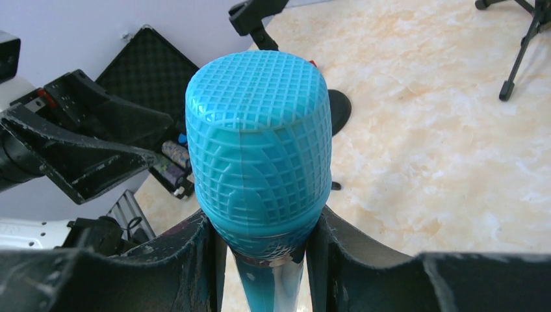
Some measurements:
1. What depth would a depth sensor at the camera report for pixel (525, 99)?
Maybe 31.8 cm.
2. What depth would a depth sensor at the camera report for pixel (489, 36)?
Maybe 39.0 cm.
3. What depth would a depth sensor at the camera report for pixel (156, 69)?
Maybe 71.9 cm.
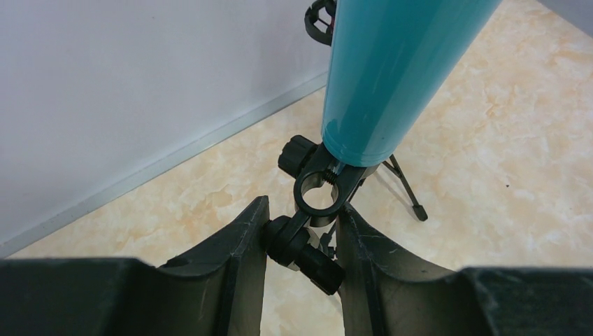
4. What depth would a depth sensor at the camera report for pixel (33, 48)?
Maybe 26.4 cm.
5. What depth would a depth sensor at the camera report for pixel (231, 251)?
Maybe 8.4 cm.
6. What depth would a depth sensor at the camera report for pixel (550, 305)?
Maybe 3.0 cm.
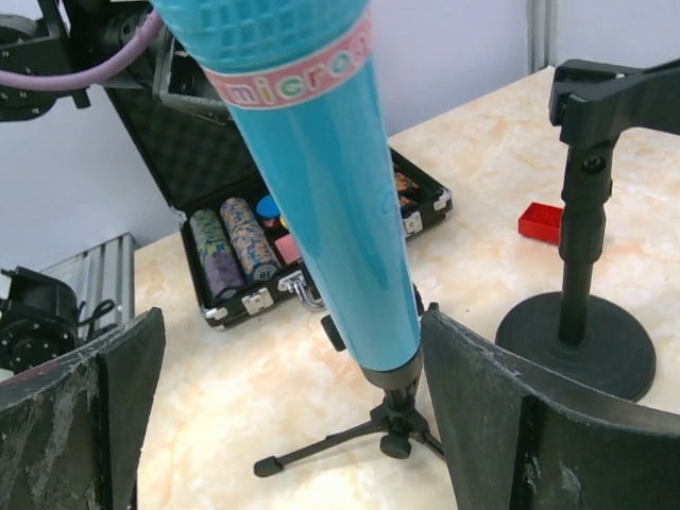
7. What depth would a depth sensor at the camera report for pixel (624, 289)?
Maybe 41.0 cm.
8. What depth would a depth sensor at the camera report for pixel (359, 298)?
Maybe 15.6 cm.
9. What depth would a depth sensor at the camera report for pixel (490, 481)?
Maybe 9.8 cm.
